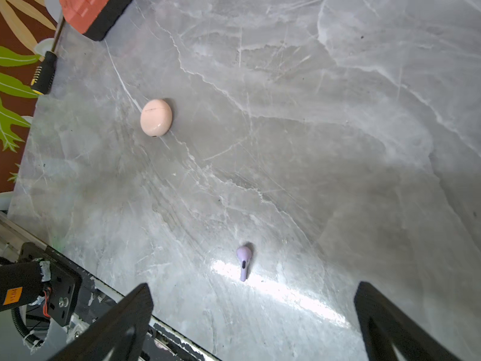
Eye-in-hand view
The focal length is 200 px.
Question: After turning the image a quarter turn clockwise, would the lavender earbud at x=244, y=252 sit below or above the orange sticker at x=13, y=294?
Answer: Below.

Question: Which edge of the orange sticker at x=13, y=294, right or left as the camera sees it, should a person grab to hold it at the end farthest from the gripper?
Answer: Left.

